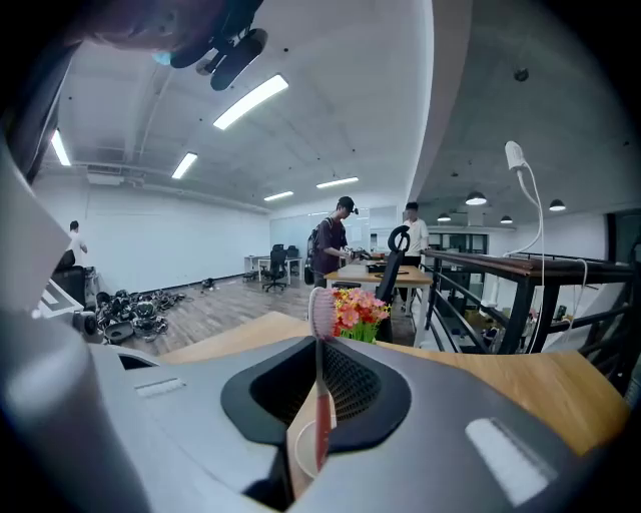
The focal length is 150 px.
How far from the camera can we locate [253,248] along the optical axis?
581.3cm

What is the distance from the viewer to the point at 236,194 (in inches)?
182.37

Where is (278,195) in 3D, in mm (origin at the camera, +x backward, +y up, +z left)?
(-4927, 2253, 1419)

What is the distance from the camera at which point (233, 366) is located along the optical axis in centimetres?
5.3

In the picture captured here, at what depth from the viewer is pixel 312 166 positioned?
426.5 centimetres

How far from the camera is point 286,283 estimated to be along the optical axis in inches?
175.44

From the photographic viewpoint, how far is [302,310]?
2.62 m

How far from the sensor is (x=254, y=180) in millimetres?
4925

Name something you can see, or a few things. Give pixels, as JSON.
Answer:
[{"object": "slim toothbrush", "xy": [318, 401]}]

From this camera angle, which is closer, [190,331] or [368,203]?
[190,331]

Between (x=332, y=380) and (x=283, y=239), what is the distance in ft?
18.79

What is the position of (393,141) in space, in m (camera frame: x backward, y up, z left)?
(-2.838, 2.816, -1.732)

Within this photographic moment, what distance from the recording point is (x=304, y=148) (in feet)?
11.07

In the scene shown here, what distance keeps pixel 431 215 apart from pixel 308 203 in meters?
4.52

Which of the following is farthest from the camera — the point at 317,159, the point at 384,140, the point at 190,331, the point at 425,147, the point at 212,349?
the point at 317,159

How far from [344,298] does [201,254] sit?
216.57 inches

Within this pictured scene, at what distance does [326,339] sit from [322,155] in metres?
4.64

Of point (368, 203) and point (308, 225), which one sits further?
point (308, 225)
